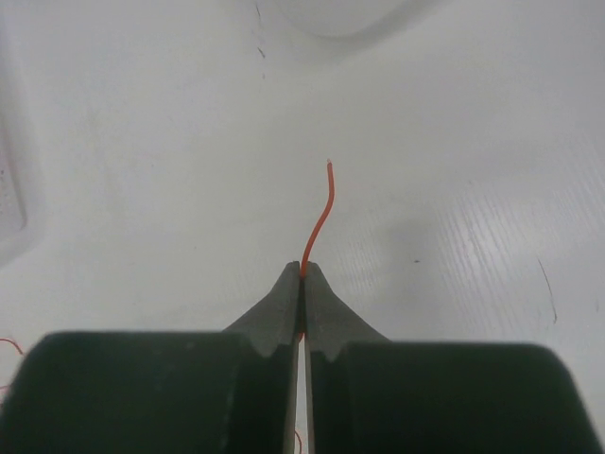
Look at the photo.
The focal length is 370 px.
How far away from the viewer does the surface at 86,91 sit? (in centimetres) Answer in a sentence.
I'd say 42.2 centimeters.
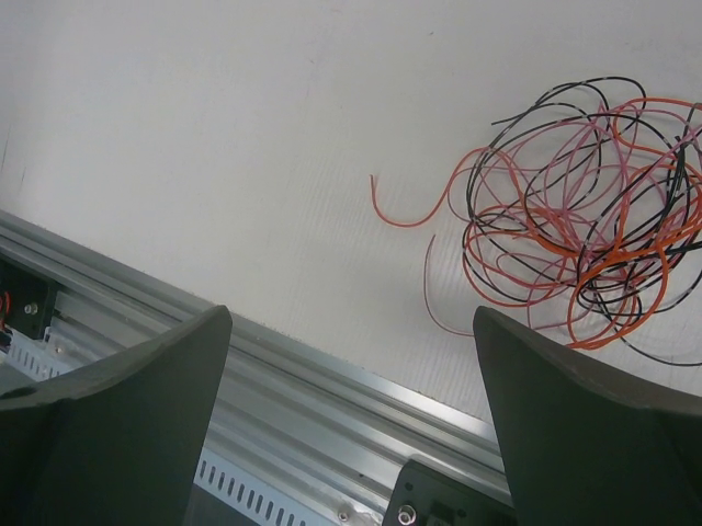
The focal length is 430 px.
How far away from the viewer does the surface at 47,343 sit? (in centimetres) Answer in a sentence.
I'd say 47.2 centimeters.
